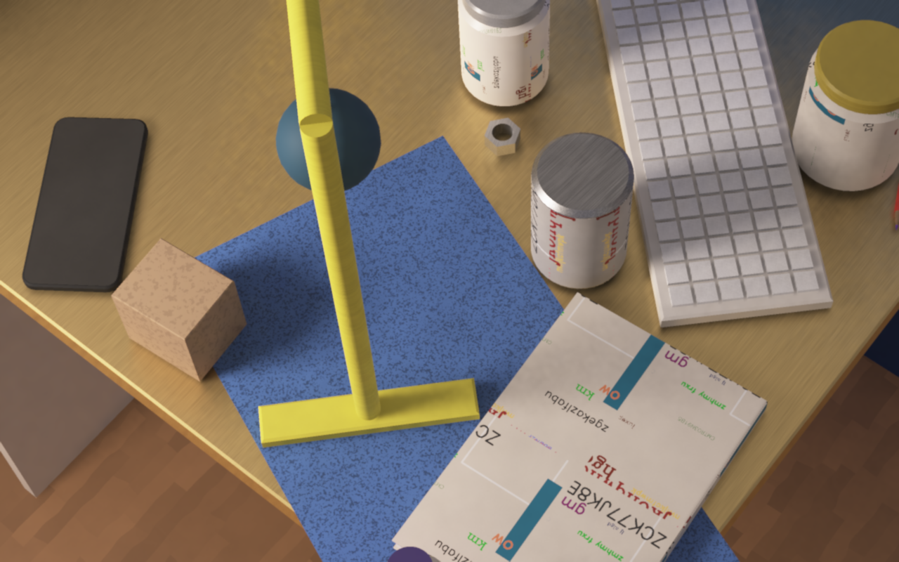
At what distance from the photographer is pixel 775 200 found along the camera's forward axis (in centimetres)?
131.8

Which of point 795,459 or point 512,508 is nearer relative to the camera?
point 512,508

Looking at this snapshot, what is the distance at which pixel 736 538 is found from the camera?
1.957 metres

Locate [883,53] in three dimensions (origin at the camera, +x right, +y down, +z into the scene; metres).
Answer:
(0.321, -0.168, 1.259)

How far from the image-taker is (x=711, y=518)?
1206mm

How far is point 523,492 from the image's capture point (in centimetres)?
120.5

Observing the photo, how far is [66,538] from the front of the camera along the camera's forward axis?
1988 mm

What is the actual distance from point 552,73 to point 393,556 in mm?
497

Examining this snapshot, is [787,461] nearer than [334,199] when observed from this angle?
No

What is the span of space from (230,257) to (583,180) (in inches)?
11.54

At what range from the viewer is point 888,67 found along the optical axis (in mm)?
1252

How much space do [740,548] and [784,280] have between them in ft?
2.432

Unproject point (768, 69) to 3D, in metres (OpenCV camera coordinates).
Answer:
(0.259, -0.171, 1.382)

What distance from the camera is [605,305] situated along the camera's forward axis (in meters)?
1.295

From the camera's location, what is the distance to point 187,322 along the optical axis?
48.16 inches

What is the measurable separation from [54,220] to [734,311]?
21.02 inches

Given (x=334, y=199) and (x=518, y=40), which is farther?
(x=518, y=40)
